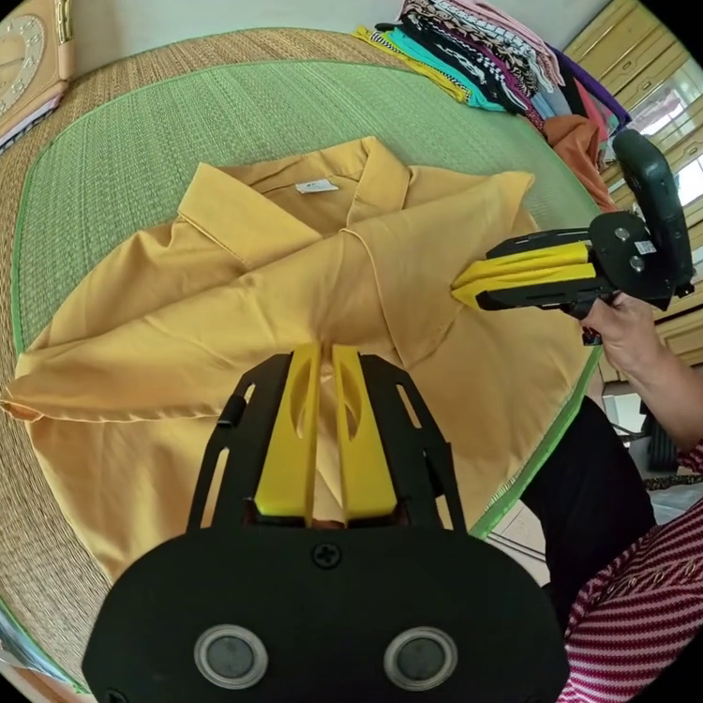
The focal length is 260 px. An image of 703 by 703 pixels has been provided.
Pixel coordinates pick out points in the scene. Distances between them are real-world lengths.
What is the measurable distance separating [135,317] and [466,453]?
0.362 meters

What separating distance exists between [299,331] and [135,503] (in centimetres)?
22.0

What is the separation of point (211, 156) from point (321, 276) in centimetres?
27.6

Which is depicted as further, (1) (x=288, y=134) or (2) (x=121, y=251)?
(1) (x=288, y=134)

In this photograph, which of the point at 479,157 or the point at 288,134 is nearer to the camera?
the point at 288,134

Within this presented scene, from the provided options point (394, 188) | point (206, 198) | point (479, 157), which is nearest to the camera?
point (206, 198)

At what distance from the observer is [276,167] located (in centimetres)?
30.1

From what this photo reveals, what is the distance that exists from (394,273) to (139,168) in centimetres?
38.3

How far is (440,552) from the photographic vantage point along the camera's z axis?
47 millimetres

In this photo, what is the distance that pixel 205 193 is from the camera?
214mm

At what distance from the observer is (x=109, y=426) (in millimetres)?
168

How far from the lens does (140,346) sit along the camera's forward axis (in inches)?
6.95

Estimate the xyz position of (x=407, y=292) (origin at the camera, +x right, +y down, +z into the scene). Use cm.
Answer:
(6.0, -6.2, 27.3)

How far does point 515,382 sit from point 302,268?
29.3 centimetres

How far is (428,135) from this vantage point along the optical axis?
44.9cm

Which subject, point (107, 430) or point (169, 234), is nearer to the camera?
point (107, 430)

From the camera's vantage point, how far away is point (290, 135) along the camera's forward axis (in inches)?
12.91

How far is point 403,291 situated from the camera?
0.885ft

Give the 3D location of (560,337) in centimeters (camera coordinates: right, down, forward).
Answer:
(35.0, -2.4, 36.4)

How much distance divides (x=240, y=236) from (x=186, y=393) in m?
0.154

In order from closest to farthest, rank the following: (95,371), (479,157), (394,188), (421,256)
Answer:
(95,371), (421,256), (394,188), (479,157)

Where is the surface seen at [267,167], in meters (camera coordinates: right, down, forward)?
(-0.110, -0.254, 0.298)

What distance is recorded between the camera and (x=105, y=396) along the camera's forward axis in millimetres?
163
